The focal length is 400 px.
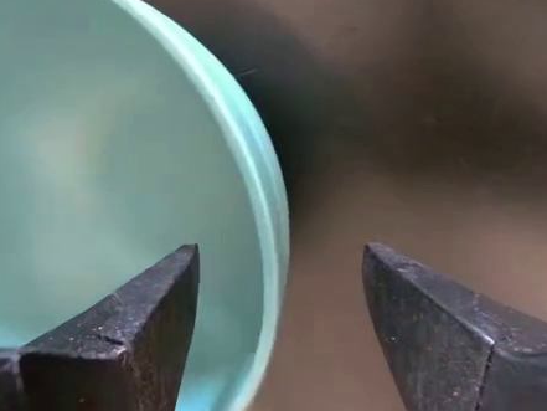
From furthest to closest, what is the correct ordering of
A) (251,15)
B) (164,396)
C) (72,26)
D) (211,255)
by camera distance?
(211,255), (251,15), (72,26), (164,396)

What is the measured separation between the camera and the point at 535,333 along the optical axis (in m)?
0.064

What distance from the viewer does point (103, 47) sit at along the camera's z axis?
0.422 ft

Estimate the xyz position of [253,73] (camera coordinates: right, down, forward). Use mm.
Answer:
(-7, -48, 145)

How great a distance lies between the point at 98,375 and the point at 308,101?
0.378 feet

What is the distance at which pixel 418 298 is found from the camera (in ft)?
0.263

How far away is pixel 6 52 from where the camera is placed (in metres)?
0.122

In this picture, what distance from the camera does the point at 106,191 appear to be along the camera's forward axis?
0.169 m

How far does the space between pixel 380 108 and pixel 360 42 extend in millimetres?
22

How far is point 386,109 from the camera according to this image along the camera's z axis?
13.6 centimetres

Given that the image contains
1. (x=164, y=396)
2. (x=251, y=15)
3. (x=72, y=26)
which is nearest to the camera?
(x=164, y=396)

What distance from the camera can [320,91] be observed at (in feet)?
0.460

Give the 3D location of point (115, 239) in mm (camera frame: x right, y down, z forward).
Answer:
(-69, 14, 172)

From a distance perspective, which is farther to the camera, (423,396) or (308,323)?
(308,323)

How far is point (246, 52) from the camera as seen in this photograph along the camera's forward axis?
14.4 cm

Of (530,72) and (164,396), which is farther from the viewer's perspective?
(530,72)

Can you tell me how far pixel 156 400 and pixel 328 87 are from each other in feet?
0.356

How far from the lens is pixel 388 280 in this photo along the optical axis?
0.301 ft

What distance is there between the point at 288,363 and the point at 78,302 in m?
0.095

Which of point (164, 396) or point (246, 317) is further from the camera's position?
point (246, 317)

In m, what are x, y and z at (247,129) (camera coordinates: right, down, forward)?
(-0.006, -0.016, 0.086)

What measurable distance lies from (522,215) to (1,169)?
7.42 inches

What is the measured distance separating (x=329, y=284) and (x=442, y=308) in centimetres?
9.1
